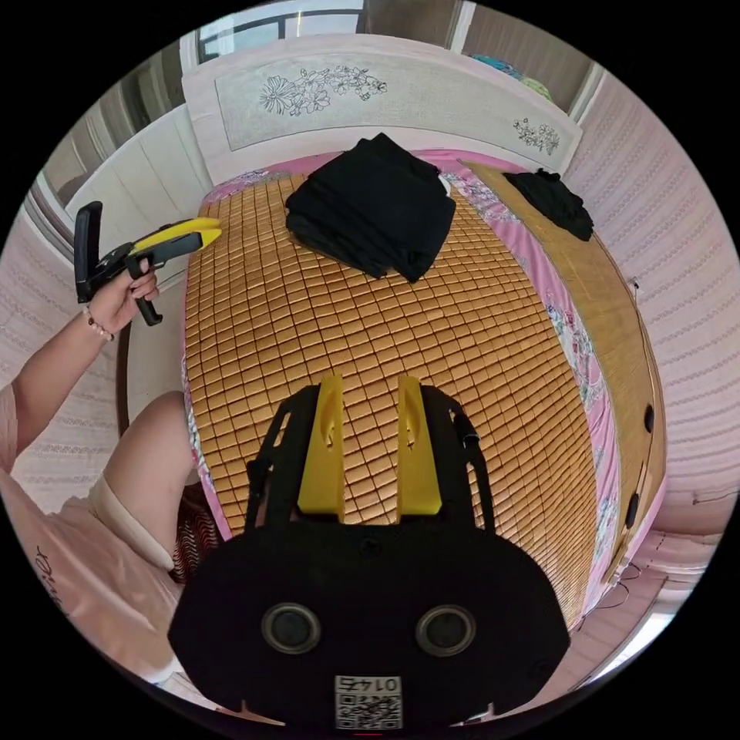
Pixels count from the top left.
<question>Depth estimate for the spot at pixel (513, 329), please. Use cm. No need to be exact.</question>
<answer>34 centimeters.</answer>
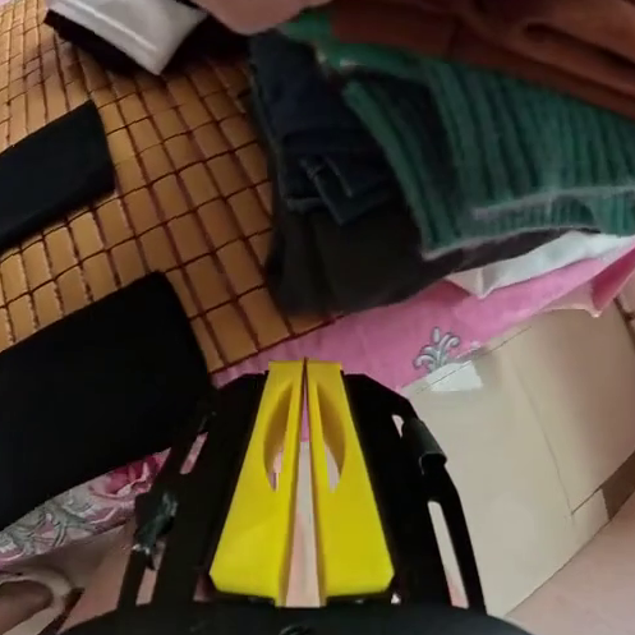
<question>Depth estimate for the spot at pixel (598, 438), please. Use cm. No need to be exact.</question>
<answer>79 centimeters.</answer>
